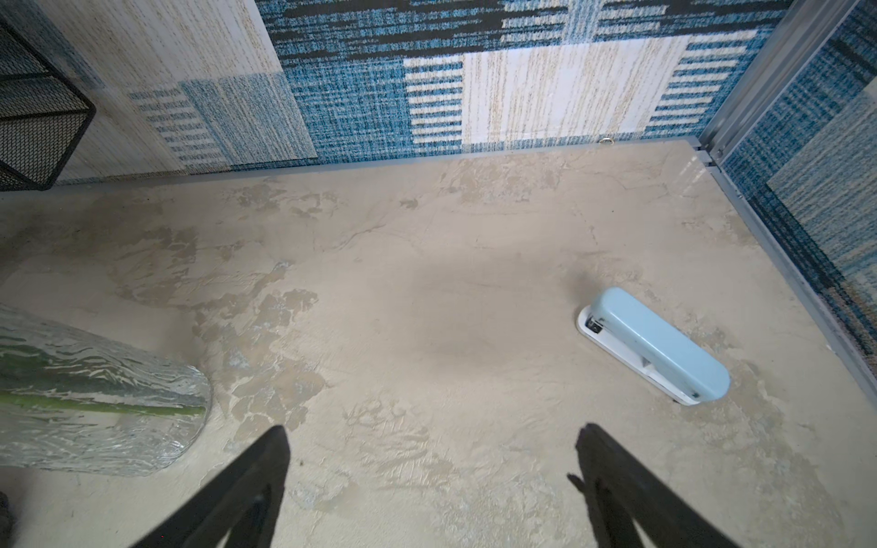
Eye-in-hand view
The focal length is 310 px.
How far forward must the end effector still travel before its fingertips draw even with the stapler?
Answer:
12.7 cm
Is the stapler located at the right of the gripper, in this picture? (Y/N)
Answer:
Y
